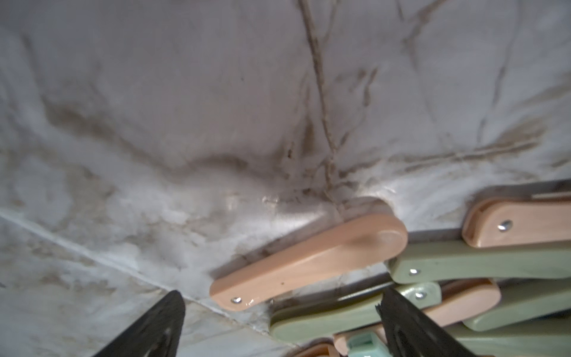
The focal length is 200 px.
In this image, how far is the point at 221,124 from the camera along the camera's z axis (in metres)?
0.072

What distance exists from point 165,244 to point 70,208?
0.040m

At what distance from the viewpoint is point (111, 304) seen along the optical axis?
0.387 feet

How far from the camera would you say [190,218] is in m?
0.090

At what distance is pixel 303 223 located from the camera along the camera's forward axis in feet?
0.309

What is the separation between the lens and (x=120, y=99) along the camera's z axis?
67mm

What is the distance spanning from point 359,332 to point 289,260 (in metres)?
0.075

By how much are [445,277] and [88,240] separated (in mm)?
176

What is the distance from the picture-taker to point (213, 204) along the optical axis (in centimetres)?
8.7

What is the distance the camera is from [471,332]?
0.126 m

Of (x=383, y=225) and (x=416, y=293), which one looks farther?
(x=416, y=293)

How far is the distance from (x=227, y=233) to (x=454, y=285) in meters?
0.130

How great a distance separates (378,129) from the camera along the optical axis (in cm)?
7.4

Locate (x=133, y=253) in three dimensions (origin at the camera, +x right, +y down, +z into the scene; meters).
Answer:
(-0.073, 0.031, 0.100)

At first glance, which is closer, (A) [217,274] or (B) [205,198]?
(B) [205,198]

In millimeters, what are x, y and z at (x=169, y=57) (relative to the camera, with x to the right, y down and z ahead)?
(-35, -37, 62)
